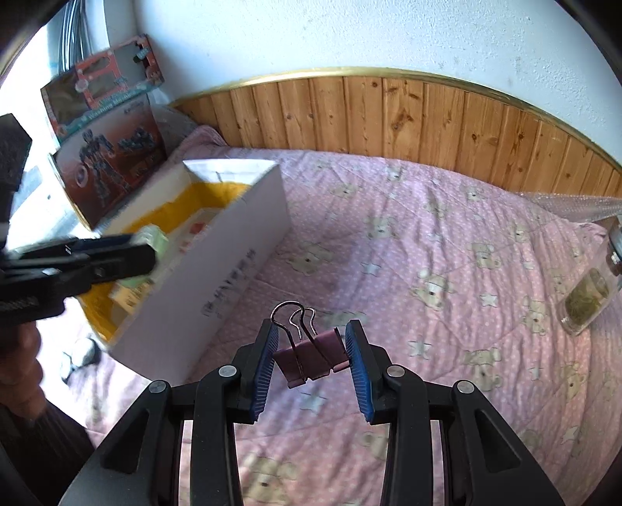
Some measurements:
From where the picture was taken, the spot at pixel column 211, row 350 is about 260mm away.
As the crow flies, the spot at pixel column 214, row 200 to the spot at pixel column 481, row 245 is 483mm.
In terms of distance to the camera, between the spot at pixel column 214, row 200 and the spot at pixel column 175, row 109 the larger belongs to the spot at pixel column 175, row 109.
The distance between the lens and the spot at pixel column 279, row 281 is 323mm.
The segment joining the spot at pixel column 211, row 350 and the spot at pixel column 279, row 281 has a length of 129mm.
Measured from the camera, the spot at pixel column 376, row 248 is 340mm away.
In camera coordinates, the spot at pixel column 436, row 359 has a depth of 221mm.
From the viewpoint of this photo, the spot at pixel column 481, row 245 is 317mm away.
